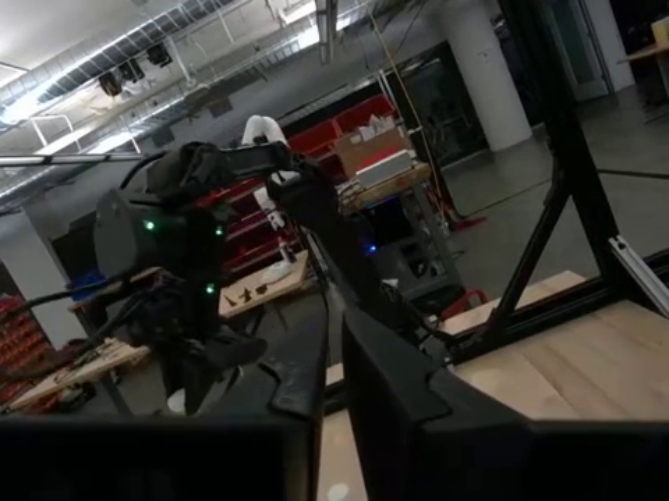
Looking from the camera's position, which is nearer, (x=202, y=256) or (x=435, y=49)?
(x=202, y=256)

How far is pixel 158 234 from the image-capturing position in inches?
15.22

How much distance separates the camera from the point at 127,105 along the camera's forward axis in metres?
4.621

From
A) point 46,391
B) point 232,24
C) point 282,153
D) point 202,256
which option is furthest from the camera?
point 232,24

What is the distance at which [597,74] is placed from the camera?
5488 mm

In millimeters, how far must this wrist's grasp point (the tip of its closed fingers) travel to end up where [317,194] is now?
577

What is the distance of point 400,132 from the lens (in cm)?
300.8

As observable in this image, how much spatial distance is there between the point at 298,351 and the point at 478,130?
5662 millimetres

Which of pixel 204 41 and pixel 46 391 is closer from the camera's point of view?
pixel 46 391

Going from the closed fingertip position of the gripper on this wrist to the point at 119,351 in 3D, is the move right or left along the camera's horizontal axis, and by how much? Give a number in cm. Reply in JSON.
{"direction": "left", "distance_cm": 126.7}

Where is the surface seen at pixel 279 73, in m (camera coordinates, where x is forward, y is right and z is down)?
(4.990, -0.618, -1.973)

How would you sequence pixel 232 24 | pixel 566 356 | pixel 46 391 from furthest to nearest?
pixel 232 24
pixel 46 391
pixel 566 356

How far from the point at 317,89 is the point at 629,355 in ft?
15.878

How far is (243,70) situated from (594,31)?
398.9cm

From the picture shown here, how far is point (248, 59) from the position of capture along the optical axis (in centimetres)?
460.9

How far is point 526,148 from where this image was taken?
5356 mm

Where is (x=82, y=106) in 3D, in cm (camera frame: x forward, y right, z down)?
(452.6, -263.6, -151.2)

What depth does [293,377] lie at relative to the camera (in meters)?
0.070

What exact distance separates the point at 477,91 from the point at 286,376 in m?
5.699

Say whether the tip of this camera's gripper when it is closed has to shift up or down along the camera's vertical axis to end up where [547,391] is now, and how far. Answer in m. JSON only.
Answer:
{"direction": "down", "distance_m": 0.180}

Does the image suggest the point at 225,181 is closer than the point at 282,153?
Yes

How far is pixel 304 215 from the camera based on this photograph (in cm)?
69.0

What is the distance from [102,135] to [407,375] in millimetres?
5448

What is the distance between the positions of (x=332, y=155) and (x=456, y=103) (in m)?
2.566

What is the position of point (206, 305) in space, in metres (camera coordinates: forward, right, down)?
(0.443, -0.128, 0.055)

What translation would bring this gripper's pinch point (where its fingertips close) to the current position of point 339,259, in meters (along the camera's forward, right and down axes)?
(0.616, 0.005, -0.005)

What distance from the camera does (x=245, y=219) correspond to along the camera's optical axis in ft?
15.300
